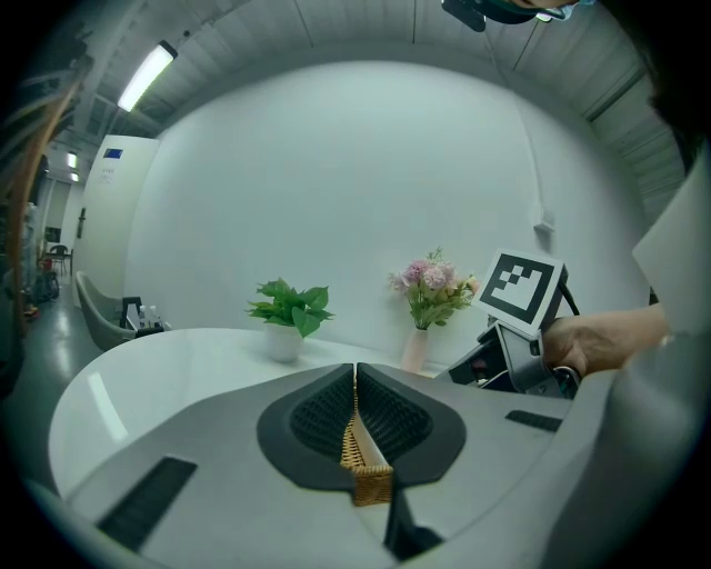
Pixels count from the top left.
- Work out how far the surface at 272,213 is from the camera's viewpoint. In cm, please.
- Somewhere near 57.6 centimeters.
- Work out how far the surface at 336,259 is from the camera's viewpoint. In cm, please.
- Somewhere near 54.5 centimeters.
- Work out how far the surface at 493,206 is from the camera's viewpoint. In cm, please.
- Somewhere near 46.7 centimeters.
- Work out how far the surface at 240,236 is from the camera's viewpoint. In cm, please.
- Somewhere near 59.8 centimeters.
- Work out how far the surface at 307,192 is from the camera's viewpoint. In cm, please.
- Somewhere near 55.6 centimeters.
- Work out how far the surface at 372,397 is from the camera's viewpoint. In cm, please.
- Somewhere near 8.6 centimeters.
